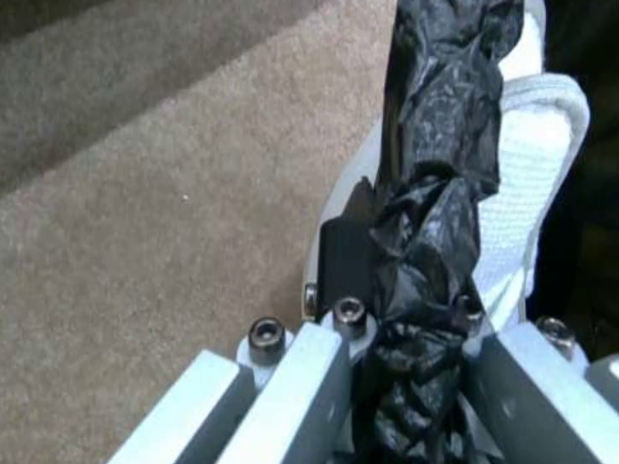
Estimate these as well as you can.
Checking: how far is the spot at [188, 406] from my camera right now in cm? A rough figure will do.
7 centimeters.

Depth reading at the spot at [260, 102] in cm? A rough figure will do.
49 centimeters.

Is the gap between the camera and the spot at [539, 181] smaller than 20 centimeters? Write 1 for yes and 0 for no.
1

